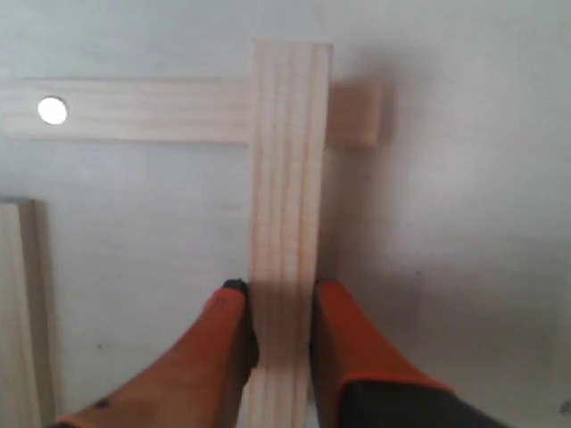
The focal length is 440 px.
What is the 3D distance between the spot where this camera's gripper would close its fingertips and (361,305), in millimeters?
24

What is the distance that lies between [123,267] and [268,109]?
74mm

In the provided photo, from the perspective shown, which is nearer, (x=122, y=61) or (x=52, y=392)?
(x=122, y=61)

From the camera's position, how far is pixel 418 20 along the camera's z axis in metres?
0.110

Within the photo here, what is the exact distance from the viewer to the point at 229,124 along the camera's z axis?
110mm

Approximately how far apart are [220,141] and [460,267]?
0.074 metres

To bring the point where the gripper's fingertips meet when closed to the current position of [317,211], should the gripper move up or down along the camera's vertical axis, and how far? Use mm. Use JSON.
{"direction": "up", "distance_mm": 28}

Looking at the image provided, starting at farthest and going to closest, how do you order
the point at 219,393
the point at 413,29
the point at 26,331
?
the point at 26,331 > the point at 413,29 > the point at 219,393

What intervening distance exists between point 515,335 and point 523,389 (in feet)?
0.057

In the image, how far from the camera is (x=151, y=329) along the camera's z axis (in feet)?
0.461

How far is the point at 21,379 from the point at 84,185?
71mm

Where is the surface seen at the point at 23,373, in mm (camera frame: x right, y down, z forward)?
(-86, 59, 146)

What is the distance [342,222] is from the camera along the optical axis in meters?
0.124

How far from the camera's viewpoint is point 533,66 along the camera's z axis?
0.108 metres

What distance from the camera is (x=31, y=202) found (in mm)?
135

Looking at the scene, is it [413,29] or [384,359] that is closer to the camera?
[384,359]

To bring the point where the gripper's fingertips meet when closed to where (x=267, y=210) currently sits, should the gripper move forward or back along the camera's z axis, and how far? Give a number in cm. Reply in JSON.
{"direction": "back", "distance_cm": 2.0}

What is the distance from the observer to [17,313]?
0.141 m

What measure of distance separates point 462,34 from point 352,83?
0.095 ft

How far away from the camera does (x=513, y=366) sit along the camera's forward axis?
0.126 meters

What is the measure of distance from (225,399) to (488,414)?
101mm

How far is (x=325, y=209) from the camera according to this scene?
0.123 m

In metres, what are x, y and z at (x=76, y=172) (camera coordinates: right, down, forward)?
(-0.062, -0.007, 0.132)

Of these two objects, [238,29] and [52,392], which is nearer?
[238,29]

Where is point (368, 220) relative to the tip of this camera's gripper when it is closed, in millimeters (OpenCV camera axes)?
(24, -25, 3)

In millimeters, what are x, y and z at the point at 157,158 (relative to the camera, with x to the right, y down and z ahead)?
(-36, -10, 126)

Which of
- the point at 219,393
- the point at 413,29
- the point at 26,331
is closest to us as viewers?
the point at 219,393
